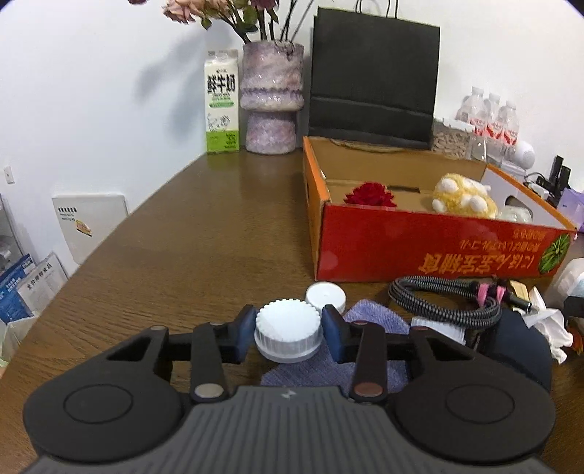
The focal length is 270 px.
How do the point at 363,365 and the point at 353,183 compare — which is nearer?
the point at 363,365

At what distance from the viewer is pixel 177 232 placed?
28.6 cm

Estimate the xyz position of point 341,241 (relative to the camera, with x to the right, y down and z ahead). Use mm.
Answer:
(38, -2, 196)

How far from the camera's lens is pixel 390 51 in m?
0.41

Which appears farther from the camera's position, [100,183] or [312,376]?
[100,183]

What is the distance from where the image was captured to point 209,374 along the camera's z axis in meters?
0.07

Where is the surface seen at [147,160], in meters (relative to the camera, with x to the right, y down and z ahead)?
(-0.420, -0.246, 0.698)

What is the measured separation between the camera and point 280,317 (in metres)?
0.14

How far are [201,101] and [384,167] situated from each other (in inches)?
19.26

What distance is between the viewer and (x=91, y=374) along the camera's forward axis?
0.05m

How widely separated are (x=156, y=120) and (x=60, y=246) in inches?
32.75

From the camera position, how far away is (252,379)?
5.85 inches

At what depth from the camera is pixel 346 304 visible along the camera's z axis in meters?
0.20

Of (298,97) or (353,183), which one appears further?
(298,97)

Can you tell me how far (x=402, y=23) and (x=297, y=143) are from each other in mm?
366

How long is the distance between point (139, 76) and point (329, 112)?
0.53 metres

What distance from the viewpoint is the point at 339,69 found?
0.45 meters
